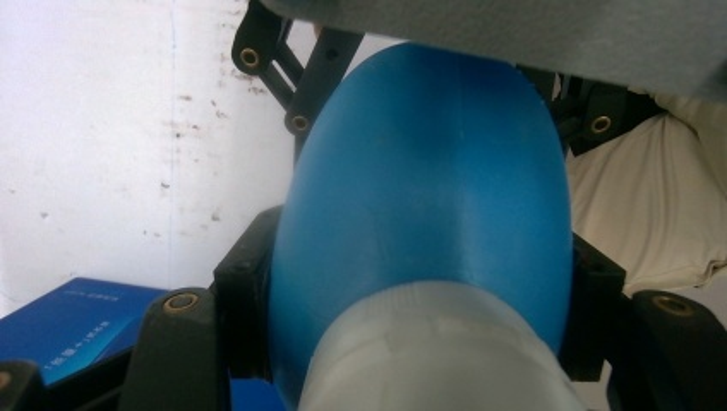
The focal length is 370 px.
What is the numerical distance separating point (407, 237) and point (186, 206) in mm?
313

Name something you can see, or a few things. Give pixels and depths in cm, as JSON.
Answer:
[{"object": "box", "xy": [78, 321], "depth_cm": 29.1}, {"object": "blue bottle", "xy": [429, 204], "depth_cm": 6.7}]

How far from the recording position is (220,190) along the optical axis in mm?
328

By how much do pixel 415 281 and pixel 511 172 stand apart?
1.09 inches

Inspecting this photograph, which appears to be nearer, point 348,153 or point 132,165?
point 348,153

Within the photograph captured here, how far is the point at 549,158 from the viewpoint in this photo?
74 mm

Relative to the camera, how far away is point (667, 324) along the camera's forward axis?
0.06 m

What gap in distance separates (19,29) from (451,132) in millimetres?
382

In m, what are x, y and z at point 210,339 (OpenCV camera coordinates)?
(-0.025, 0.022, 0.061)

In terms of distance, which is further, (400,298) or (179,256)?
(179,256)

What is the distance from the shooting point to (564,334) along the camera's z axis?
0.257 feet

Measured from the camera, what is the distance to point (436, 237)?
2.61 inches

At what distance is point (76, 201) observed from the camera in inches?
12.98

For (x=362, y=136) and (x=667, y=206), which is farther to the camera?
(x=667, y=206)

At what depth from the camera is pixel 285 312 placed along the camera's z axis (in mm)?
75

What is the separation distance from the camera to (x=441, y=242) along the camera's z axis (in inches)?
2.60

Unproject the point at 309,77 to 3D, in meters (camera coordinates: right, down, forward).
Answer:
(-0.018, -0.041, 0.120)

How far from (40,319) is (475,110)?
1.193 ft
